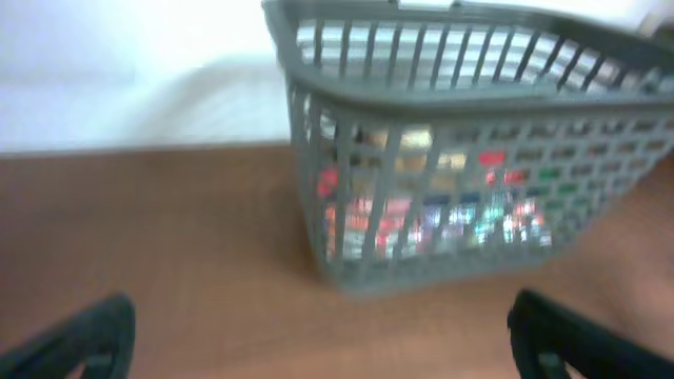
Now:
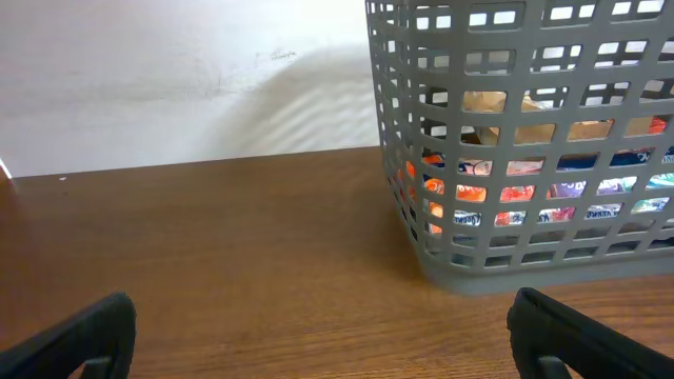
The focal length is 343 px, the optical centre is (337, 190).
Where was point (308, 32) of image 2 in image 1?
[229, 32]
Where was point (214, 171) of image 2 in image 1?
[130, 162]
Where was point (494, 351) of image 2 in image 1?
[367, 341]
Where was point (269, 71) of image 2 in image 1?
[188, 65]
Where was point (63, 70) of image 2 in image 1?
out of view
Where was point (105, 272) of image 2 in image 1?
[22, 281]
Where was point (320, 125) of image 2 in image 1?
[241, 120]
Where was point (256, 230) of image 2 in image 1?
[178, 233]
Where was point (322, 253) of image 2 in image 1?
[240, 258]
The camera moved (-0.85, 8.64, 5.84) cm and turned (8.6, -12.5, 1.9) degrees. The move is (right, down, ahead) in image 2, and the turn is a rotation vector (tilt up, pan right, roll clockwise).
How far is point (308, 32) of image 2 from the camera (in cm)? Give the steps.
Match in image 1: (229, 32)
Lens distortion: small
With the camera's turn undone = (229, 32) rotated by (-8.6, 12.5, -1.9) degrees = (307, 98)
Disparity in y = 98 - 32 = 66 px
Pixels from centre = 98 - 190 = -92 px
Depth = (focal length × move down - pixels from centre × move ahead) / disparity = (343 × 8.64 - (-92) × 5.84) / 66 = (2963.52 - (-537.28)) / 66 = 3500.8 / 66 = 53.0 cm
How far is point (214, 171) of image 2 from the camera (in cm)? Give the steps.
Match in image 1: (130, 162)
Lens distortion: small
With the camera's turn undone = (130, 162) rotated by (-8.6, 12.5, -1.9) degrees = (222, 219)
Disparity in y = 219 - 171 = 48 px
Pixels from centre = 219 - 190 = 29 px
Depth = (focal length × move down - pixels from centre × move ahead) / disparity = (343 × 8.64 - 29 × 5.84) / 48 = (2963.52 - 169.36) / 48 = 2794.16 / 48 = 58.2 cm
